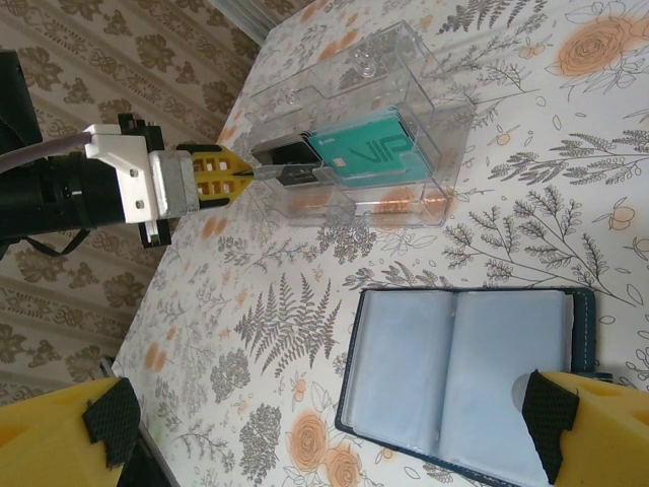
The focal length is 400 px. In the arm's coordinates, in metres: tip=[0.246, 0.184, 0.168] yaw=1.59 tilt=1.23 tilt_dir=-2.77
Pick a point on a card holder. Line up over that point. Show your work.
Card holder: pixel (433, 446)
Where the gripper would land: (563, 460)
Error right in the picture ≈ -0.063 m
Error up in the picture ≈ 0.013 m
Picture right, in the arm's axes = (cos(yaw), sin(yaw)) = (cos(1.59), sin(1.59)) = (-0.019, 1.000)
Picture up, in the arm's axes = (-sin(yaw), cos(yaw)) = (-1.000, -0.019)
Move = error right × picture right + error up × picture up = -0.063 × (-0.019, 1.000) + 0.013 × (-1.000, -0.019) = (-0.012, -0.063) m
Goal = tip + move = (0.246, 0.184) + (-0.012, -0.063) = (0.234, 0.121) m
Length of the move = √((-0.012)² + (-0.063)²) = 0.064 m
Lined up before the move (within 0.02 m)? 0.064 ≥ 0.02, so no
